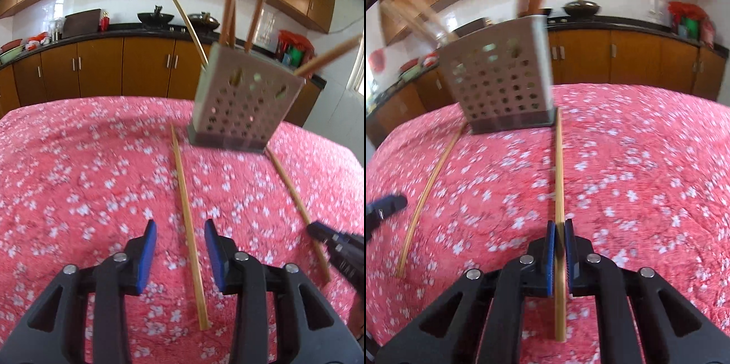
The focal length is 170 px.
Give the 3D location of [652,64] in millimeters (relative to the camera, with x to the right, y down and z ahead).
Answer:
(777, -902, 916)

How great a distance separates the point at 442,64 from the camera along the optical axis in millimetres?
143

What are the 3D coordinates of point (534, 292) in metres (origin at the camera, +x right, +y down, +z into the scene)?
(-0.007, 0.047, 0.064)

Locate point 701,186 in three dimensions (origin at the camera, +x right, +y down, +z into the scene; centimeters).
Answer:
(15.3, 0.4, 12.2)

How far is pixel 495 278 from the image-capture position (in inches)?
2.78

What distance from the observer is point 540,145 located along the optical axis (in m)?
0.191

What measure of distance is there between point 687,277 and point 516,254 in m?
0.131

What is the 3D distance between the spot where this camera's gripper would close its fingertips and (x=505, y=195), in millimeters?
60

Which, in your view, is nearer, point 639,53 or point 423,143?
point 423,143

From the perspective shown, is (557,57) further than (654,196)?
Yes

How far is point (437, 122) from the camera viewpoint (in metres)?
0.300

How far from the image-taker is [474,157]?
0.198 meters

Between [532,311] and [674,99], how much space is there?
38.0cm

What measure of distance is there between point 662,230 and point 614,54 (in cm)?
132.9

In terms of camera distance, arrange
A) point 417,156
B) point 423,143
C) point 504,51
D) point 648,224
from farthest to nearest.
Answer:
point 423,143, point 417,156, point 504,51, point 648,224

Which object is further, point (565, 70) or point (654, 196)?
point (565, 70)

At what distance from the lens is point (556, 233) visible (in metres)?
0.116

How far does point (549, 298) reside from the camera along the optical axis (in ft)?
0.315

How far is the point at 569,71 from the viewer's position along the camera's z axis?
3.651 ft

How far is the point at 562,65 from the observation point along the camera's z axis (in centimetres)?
108.3

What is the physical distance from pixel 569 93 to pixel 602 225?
238mm

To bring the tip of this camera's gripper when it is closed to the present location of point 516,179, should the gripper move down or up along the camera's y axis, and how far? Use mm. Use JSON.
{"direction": "up", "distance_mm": 39}

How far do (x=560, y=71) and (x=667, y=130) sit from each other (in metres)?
1.225

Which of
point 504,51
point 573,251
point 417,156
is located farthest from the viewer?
point 417,156

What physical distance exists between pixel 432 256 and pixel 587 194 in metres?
0.155

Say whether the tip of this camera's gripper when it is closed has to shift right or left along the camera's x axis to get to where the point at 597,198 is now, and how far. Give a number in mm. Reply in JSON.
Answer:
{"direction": "right", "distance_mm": 30}

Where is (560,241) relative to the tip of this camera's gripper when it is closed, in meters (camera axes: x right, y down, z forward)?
(-0.002, 0.005, -0.014)
